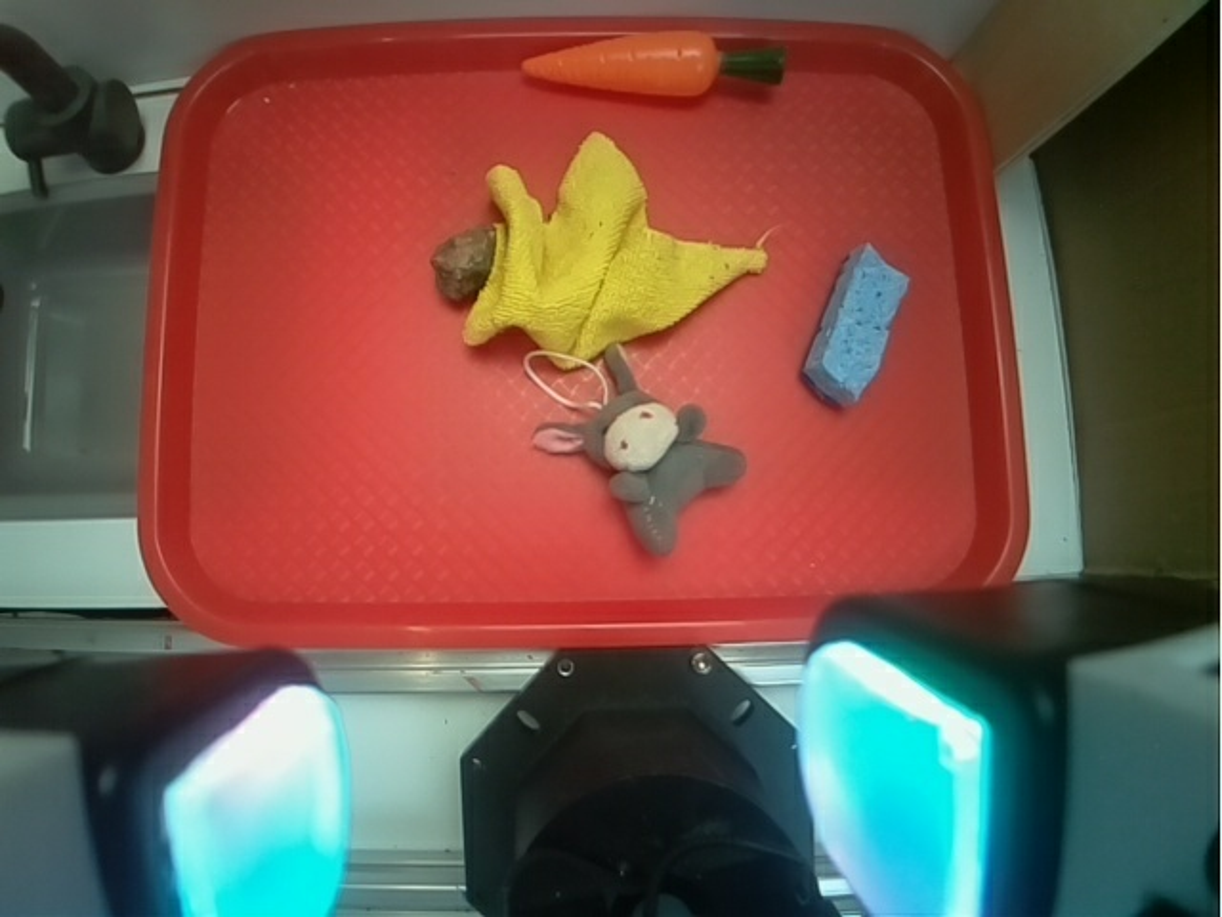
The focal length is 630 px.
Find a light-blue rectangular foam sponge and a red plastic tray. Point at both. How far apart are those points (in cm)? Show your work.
Light-blue rectangular foam sponge: pixel (856, 321), depth ≈ 28.6 cm
Red plastic tray: pixel (344, 518), depth ≈ 29.6 cm
Difference across the image ≈ 25.5 cm
Depth difference = 29.6 - 28.6 = 1.0 cm
Straight-line distance = sqrt(difference across the image^2 + depth difference^2) = sqrt(25.5^2 + 1.0^2) = 25.5 cm
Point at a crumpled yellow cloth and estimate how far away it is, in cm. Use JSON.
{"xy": [581, 266], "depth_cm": 27.7}
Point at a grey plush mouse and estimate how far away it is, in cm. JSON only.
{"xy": [650, 451], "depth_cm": 26.5}
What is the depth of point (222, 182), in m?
0.312
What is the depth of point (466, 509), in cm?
29.7
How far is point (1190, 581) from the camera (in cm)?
24.2
